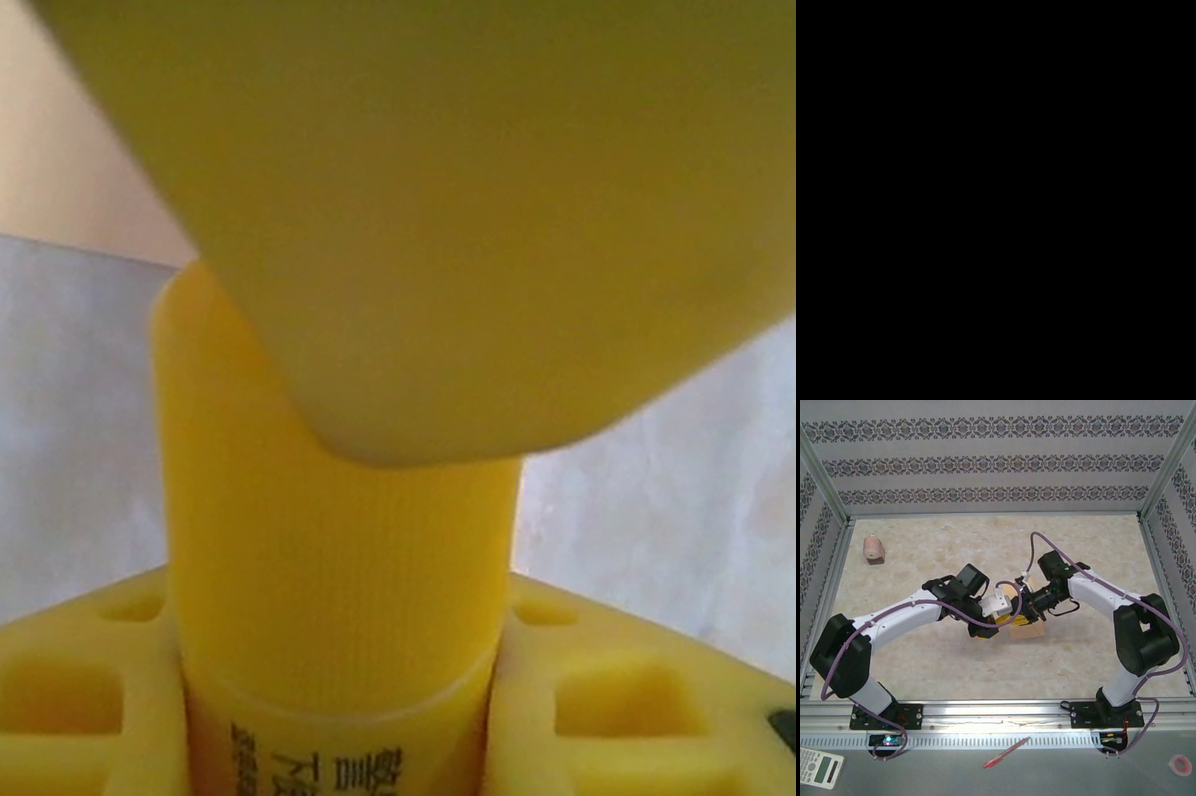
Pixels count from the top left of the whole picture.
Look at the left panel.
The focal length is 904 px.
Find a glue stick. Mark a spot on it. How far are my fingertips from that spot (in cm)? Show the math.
Where the fingertips would meet: pixel (338, 612), depth ~ 9.4 cm
Glue stick: pixel (335, 577), depth ~ 5.5 cm
Forward = object depth - fingertip depth = 5.5 - 9.4 = -3.9 cm
Right of the fingertips ~ -0.1 cm
Down from the fingertips ~ -1.6 cm
Straight-line distance = sqrt(forward**2 + right**2 + down**2) = sqrt((-3.9)**2 + (-0.1)**2 + (-1.6)**2) = 4.2 cm
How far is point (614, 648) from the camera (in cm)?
7.3
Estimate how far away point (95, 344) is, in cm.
19.2
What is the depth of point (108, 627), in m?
0.076
